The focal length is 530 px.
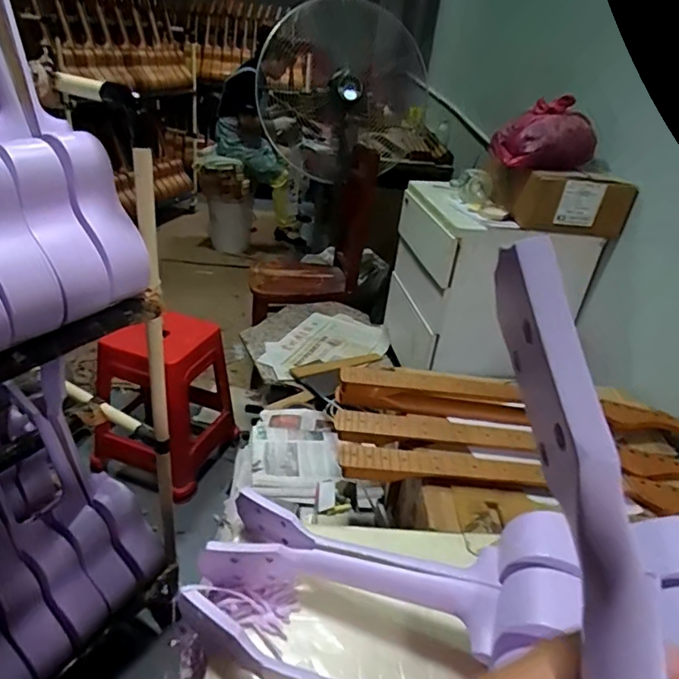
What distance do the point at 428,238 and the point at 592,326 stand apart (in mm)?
478

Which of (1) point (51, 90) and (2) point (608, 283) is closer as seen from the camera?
(1) point (51, 90)

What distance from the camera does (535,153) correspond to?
1.14 metres

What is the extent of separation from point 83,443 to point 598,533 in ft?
6.41

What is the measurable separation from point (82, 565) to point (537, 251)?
116.2 centimetres

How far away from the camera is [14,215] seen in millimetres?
709

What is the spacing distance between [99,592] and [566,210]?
1285 mm

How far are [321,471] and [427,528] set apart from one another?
38.0cm

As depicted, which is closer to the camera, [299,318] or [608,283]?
[608,283]

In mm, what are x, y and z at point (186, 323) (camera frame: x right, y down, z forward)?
(-486, -52, 1696)

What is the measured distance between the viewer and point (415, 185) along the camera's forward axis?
1.48m

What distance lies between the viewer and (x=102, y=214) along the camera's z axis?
2.616 feet

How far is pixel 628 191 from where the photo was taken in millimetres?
1167

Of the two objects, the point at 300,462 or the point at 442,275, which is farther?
the point at 442,275

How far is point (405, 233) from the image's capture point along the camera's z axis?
152.6cm

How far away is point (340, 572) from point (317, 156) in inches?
93.91

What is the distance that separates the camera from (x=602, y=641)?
167 mm

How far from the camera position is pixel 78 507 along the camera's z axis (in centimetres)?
108.7

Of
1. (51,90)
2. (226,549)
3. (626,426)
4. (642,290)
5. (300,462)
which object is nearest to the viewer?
(226,549)

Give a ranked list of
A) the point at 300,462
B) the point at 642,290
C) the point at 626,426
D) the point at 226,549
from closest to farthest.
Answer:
1. the point at 226,549
2. the point at 626,426
3. the point at 300,462
4. the point at 642,290

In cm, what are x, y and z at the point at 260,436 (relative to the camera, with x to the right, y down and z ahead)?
(-17.2, 21.2, 116.7)

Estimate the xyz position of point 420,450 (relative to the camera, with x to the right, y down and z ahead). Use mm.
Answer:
(135, 184, 891)

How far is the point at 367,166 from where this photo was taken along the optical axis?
215.9 centimetres
